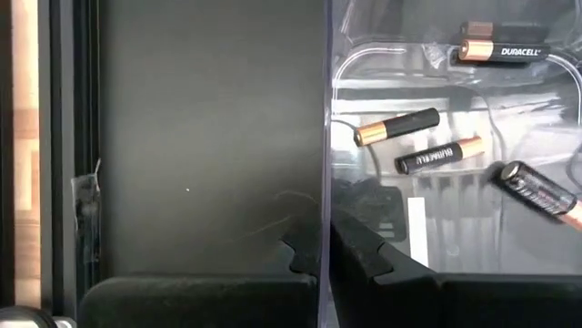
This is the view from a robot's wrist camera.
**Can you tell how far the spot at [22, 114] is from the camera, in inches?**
6.8in

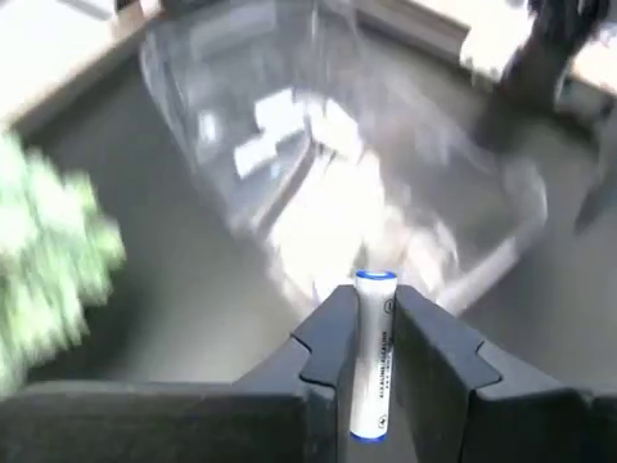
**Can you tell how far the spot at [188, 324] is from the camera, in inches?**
12.0in

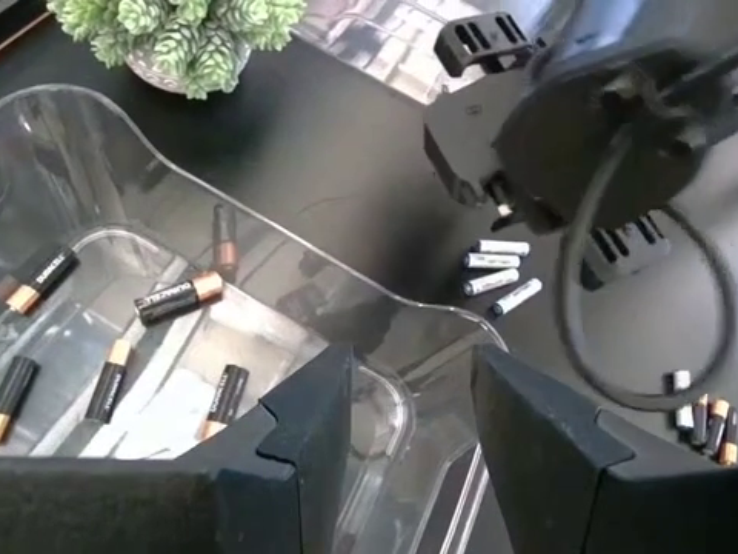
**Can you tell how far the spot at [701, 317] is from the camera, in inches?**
16.1in

